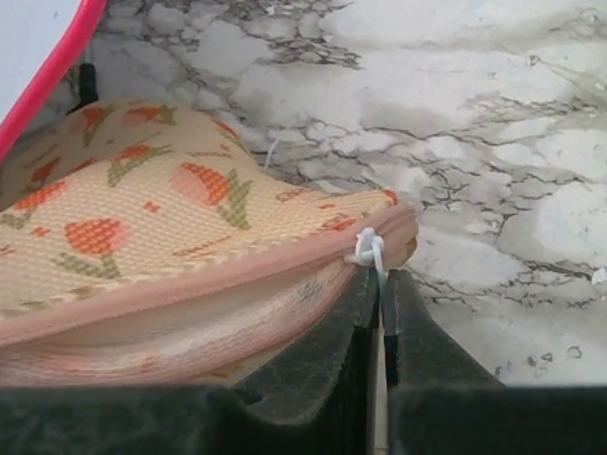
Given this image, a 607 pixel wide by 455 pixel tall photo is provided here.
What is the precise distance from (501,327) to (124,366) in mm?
181

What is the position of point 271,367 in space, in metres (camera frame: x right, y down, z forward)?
(-0.004, 0.020, 0.089)

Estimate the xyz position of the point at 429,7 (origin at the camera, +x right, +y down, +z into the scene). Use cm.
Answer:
(7.8, -13.7, 36.5)

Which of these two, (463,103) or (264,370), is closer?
(264,370)

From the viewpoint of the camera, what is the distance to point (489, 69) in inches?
12.94

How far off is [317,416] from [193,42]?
39.9 cm

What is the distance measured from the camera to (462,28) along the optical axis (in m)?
0.349

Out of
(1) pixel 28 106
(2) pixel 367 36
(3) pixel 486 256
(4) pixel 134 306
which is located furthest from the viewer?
(2) pixel 367 36

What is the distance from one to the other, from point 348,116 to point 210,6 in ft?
0.515

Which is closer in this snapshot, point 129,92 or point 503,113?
point 503,113

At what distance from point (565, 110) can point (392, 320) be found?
240 mm

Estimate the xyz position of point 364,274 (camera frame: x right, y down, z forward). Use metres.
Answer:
(0.014, 0.011, 0.138)

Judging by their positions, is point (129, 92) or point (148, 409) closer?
point (148, 409)

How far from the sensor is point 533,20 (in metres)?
0.333

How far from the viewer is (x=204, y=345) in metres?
0.138

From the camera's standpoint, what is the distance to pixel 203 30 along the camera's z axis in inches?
16.89

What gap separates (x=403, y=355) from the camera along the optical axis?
90 millimetres

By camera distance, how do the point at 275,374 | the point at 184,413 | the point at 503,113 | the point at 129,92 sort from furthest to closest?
the point at 129,92 > the point at 503,113 > the point at 275,374 > the point at 184,413

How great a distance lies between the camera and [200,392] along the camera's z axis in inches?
1.43

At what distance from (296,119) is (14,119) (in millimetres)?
168

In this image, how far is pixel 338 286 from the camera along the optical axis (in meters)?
0.143

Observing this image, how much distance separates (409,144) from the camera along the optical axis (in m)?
0.325
